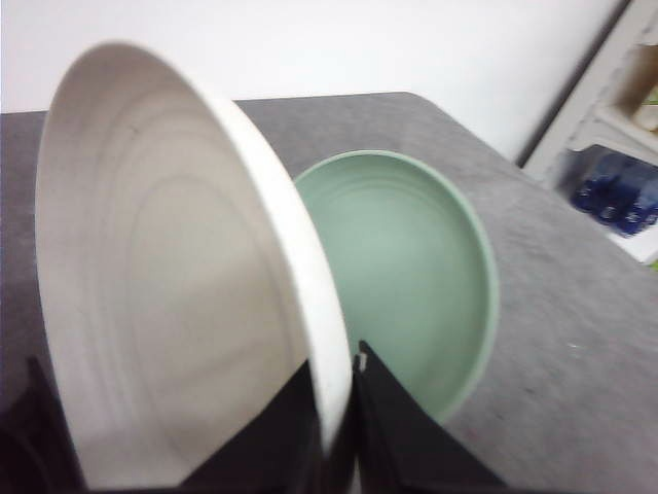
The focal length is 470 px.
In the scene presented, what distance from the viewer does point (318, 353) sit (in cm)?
8.6

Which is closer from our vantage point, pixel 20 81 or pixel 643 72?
pixel 20 81

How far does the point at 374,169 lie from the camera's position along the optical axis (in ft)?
1.099

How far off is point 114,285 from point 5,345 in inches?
7.04

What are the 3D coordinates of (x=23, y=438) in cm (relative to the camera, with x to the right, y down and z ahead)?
(-18.9, 11.4, 27.7)

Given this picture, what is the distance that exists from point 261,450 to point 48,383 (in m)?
0.298

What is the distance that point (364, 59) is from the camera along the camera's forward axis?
0.781 meters

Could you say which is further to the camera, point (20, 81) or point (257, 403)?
point (20, 81)

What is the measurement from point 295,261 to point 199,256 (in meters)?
0.091

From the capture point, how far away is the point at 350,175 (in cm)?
34.8

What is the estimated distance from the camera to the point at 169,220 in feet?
0.571

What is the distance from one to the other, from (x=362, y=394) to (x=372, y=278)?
247 mm

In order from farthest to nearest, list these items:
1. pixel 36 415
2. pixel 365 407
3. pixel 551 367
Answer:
pixel 551 367
pixel 36 415
pixel 365 407

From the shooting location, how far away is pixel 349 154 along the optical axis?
0.335m

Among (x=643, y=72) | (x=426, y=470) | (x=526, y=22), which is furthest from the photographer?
(x=643, y=72)

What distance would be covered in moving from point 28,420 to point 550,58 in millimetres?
1238

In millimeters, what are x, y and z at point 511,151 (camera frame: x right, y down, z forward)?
(497, -278, 1378)

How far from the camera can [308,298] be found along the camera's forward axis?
86mm

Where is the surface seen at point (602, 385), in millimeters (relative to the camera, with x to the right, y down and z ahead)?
(268, 143, 483)

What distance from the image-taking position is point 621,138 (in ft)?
4.276

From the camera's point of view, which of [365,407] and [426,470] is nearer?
[426,470]

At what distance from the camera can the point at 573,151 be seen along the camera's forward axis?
1441 mm

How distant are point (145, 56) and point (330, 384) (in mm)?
108
